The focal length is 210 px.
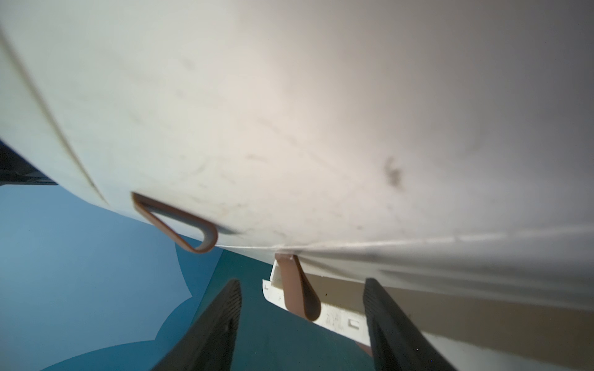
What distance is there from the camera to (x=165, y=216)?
90mm

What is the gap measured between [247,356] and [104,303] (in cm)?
46.8

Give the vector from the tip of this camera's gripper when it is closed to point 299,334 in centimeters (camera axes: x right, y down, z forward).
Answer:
(-0.2, 13.9, 17.5)

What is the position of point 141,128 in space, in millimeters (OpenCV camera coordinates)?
(-31, -9, 42)

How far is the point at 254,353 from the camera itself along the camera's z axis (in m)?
0.321

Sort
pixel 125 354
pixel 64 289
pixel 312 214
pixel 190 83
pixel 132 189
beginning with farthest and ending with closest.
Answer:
pixel 125 354 > pixel 64 289 > pixel 132 189 > pixel 312 214 > pixel 190 83

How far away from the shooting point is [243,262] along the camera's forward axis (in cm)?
49.8

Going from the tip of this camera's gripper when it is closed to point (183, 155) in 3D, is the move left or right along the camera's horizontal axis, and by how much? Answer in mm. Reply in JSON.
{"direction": "left", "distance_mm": 30}

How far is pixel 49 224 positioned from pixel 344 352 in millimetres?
689

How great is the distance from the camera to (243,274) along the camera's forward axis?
0.467 m

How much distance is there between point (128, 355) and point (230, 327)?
29.83 inches

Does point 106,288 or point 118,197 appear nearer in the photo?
point 118,197

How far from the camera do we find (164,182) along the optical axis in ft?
0.205

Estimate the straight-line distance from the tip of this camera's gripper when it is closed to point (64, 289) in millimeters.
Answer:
723

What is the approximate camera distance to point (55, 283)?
0.492m

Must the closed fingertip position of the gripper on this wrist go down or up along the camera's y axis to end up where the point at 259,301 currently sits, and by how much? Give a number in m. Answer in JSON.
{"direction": "down", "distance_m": 0.156}

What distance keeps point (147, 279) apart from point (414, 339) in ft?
2.382

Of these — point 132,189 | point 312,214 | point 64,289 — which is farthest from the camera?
point 64,289

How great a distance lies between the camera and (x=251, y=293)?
407 millimetres

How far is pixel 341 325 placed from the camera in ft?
0.427

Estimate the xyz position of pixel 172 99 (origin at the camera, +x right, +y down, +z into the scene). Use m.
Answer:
(-0.021, -0.012, 0.036)

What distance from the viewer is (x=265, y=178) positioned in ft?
0.150

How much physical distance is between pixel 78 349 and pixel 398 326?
808mm

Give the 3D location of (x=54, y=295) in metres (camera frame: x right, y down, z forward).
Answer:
(-0.571, 0.262, 0.491)

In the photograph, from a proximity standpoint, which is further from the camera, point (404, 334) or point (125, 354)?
point (125, 354)

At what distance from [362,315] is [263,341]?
0.872 feet
